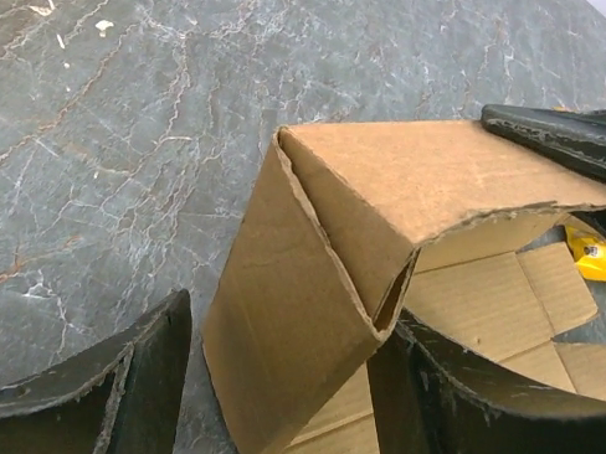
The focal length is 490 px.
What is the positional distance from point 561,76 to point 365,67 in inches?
8.92

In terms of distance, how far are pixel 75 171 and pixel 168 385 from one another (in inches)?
3.98

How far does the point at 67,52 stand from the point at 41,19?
0.76 inches

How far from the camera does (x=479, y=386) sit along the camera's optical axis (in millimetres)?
79

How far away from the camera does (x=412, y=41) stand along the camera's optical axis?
336 mm

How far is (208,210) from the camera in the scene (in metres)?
0.197

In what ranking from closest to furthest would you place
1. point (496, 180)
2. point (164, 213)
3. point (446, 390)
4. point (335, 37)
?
point (446, 390), point (496, 180), point (164, 213), point (335, 37)

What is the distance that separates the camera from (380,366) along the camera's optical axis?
0.125 m

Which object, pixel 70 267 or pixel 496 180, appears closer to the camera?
pixel 496 180

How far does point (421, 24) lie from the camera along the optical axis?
353mm

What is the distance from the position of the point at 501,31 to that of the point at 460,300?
0.927ft

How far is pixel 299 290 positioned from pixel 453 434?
0.049 m

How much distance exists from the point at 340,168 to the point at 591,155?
2.71 inches

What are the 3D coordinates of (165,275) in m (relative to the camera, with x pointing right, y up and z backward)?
(-0.050, -0.018, -0.175)

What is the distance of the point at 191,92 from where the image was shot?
22.2cm

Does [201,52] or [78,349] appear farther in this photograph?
[201,52]

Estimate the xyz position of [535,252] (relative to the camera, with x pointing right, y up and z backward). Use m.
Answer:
(0.126, -0.014, -0.268)

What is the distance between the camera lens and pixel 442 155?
120 mm

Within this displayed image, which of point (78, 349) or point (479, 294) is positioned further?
point (479, 294)

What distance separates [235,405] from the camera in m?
0.152

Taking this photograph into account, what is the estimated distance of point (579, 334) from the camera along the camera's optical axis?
270 millimetres

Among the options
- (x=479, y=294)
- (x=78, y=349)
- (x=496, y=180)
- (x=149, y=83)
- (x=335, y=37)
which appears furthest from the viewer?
(x=335, y=37)

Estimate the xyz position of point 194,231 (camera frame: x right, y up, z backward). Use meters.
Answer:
(-0.043, -0.002, -0.190)
